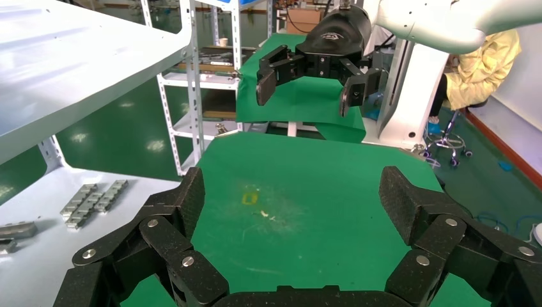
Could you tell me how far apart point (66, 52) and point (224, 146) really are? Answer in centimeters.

39.1

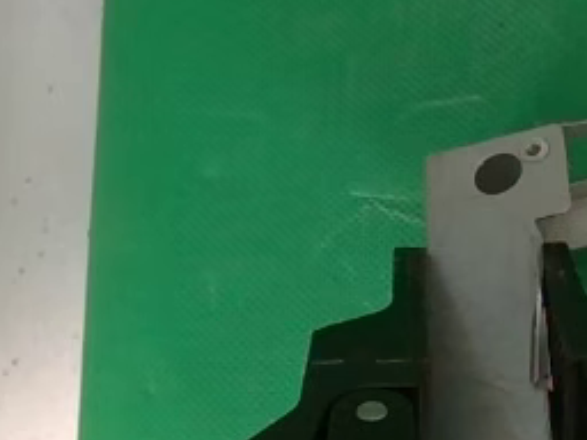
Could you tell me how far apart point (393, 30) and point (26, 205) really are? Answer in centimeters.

20.8

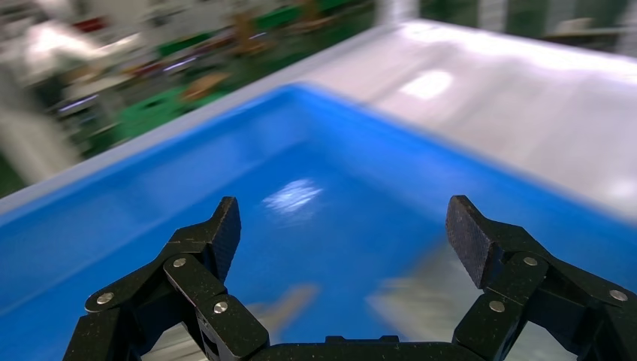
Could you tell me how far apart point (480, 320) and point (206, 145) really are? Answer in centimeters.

38.1

